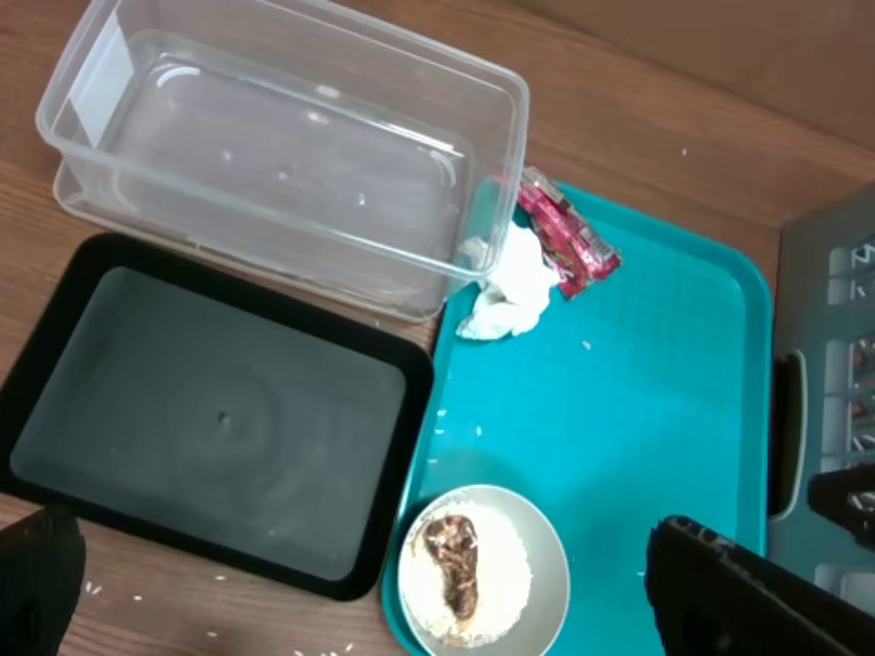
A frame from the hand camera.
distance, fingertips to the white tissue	0.40 m.
